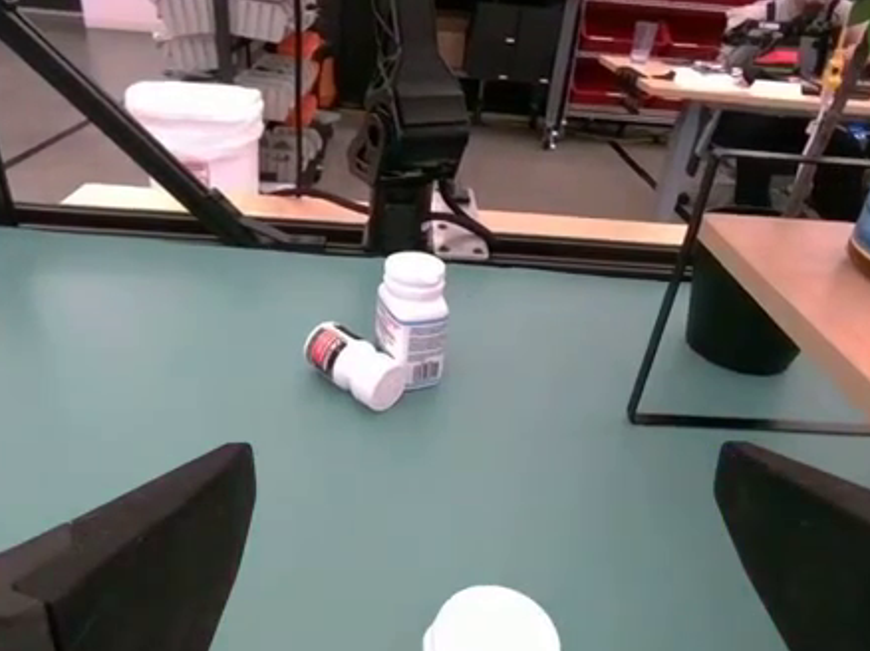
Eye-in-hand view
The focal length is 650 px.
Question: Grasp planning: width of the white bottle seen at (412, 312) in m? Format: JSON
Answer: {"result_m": 0.046}

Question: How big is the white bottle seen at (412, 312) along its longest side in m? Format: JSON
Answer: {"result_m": 0.089}

